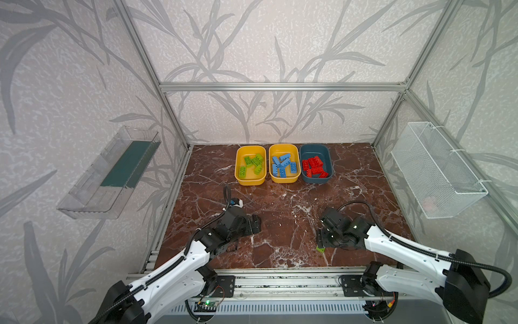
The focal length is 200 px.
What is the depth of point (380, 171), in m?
1.11
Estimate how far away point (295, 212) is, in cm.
94.7
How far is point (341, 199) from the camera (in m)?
1.00
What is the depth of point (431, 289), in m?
0.48
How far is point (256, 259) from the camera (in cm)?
81.7
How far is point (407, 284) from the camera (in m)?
0.54
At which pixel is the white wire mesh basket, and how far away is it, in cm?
(438, 180), 65.8 cm
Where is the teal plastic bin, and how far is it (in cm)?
(325, 157), 113.7 cm
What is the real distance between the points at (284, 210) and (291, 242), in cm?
15.2
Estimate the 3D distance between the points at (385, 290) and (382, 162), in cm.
77.0
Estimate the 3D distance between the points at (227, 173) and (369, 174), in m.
0.78
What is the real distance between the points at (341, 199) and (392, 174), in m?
0.37
